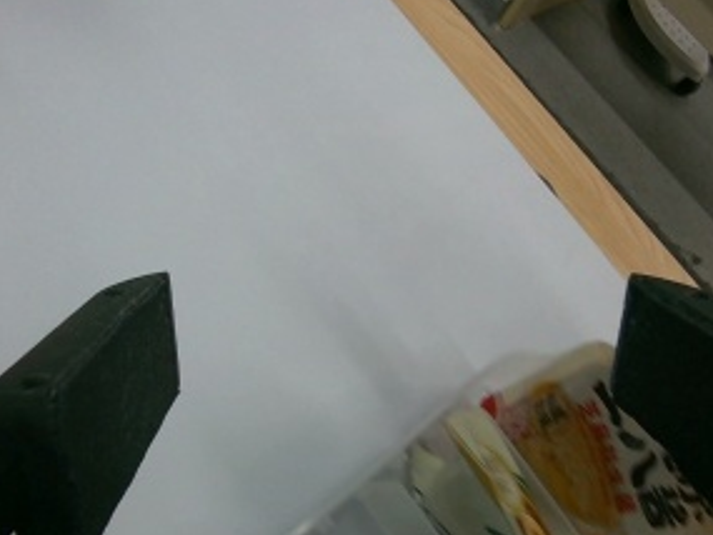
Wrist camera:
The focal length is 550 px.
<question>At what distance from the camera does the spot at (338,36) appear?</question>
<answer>Approximately 41.6 centimeters</answer>
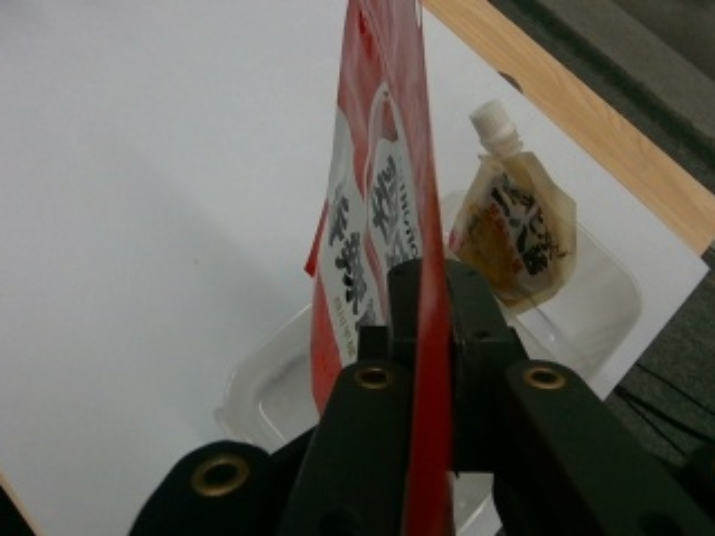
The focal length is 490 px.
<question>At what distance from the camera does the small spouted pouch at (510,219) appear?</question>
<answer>Approximately 28.4 centimeters</answer>
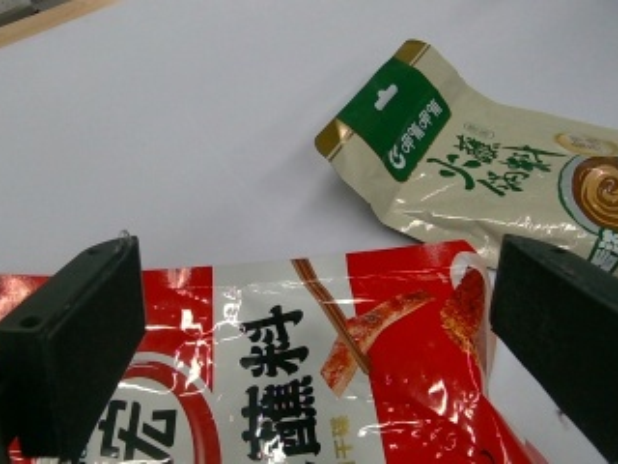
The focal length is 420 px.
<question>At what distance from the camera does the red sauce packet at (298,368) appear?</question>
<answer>Approximately 15.6 centimeters</answer>
